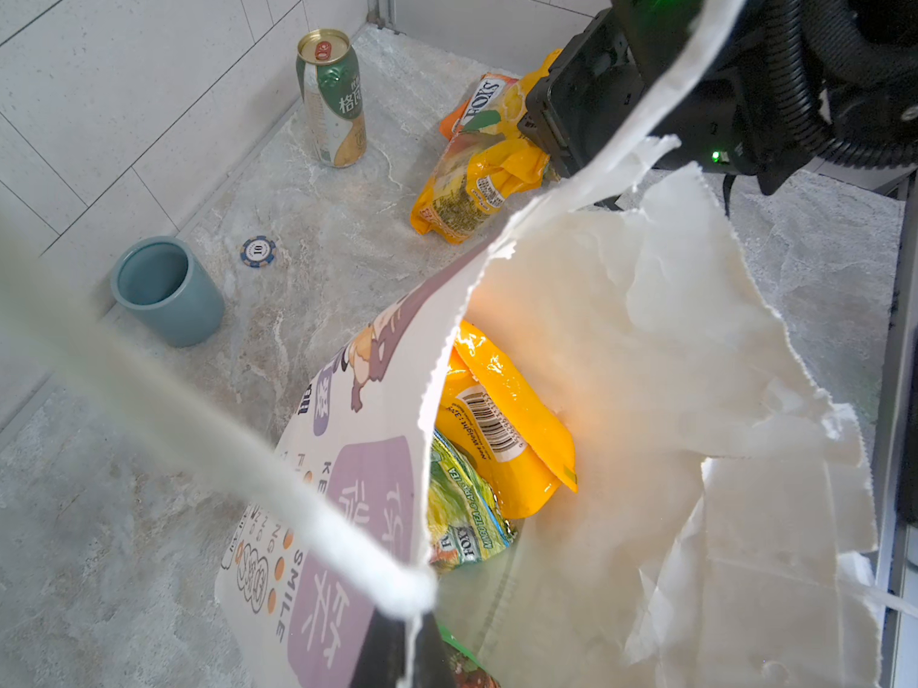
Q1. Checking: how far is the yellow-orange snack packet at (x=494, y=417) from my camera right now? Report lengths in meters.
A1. 0.240

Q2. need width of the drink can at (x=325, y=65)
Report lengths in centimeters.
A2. 6.6

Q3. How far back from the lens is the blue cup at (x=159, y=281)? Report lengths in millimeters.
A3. 414

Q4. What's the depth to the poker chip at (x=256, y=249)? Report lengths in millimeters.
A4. 471

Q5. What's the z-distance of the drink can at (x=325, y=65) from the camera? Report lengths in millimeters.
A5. 418

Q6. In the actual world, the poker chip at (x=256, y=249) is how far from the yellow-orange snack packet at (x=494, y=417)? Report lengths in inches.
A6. 14.1

